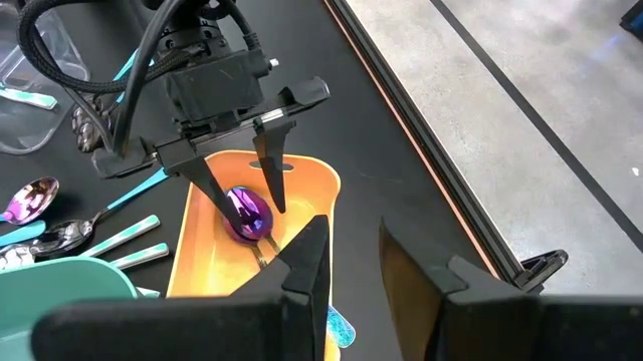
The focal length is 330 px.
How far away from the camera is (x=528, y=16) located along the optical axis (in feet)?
6.950

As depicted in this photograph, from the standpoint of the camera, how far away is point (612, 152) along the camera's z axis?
1640mm

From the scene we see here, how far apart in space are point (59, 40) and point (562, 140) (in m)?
1.993

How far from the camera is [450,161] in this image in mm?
428

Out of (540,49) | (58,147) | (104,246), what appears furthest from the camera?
(540,49)

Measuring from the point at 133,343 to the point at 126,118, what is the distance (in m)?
0.203

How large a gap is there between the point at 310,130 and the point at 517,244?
4.109 ft

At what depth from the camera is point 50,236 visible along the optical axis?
1.097 ft

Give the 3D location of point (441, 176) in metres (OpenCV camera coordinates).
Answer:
(0.162, -0.006, 0.431)

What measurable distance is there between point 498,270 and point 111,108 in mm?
512

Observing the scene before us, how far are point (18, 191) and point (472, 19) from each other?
7.717ft

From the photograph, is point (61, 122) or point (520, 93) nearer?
point (61, 122)

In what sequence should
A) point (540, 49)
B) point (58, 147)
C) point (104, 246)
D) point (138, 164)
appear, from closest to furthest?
1. point (138, 164)
2. point (104, 246)
3. point (58, 147)
4. point (540, 49)

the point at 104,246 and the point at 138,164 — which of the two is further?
the point at 104,246

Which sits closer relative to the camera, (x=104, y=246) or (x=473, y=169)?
(x=104, y=246)

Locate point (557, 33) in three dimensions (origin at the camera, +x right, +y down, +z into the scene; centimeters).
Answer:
(152.2, -94.5, 206.7)

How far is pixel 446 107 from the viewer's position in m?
1.641

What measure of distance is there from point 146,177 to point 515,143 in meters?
1.679

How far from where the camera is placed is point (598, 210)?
4.763 ft

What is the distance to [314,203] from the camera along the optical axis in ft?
1.217

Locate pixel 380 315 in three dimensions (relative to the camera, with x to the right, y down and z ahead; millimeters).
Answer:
(65, 143, 348)

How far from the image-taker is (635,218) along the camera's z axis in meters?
1.464

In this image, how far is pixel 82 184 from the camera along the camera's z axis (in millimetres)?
376
